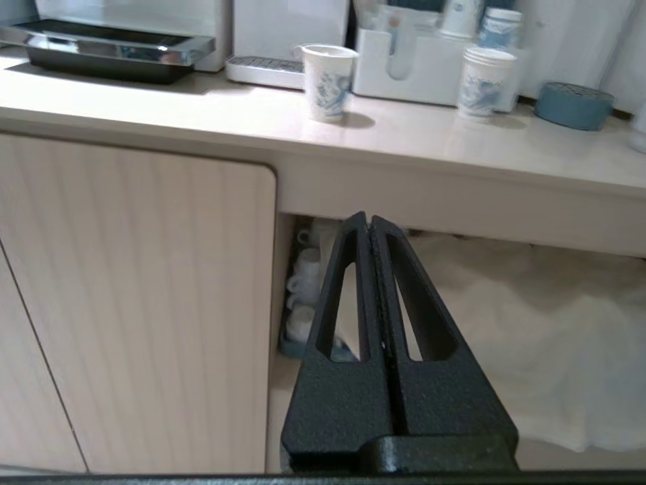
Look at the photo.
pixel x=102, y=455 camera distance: 0.967 metres.
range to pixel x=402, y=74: 0.723 metres.
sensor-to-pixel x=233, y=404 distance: 0.830 metres.
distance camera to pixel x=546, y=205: 0.571 metres.
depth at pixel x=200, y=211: 0.599 metres.
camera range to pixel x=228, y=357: 0.757 metres.
